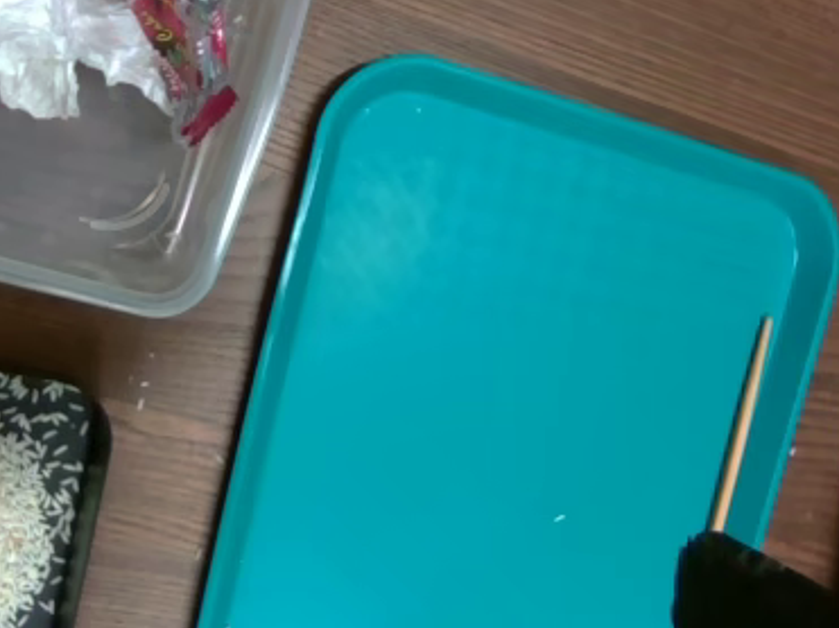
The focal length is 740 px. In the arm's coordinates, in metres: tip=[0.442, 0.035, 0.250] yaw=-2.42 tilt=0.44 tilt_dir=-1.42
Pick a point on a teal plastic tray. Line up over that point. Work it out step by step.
Teal plastic tray: pixel (543, 260)
Spot straight below the gripper: (191, 322)
Offset right in the image ~ 0.179 m
Offset up in the image ~ 0.028 m
Image right, in the arm's axes = (cos(yaw), sin(yaw)) = (cos(-2.42), sin(-2.42)) = (-0.751, -0.661)
Image up, in the arm's axes = (-sin(yaw), cos(yaw)) = (0.661, -0.751)
Move = offset right * image right + offset up * image up = 0.179 * (-0.751, -0.661) + 0.028 * (0.661, -0.751) = (-0.116, -0.139) m
Target = tip + move = (0.442, 0.035) + (-0.116, -0.139) = (0.326, -0.104) m
Length of the move = sqrt((-0.116)**2 + (-0.139)**2) = 0.181 m
Lined up before the move (within 0.02 m)? 0.181 >= 0.02, so no
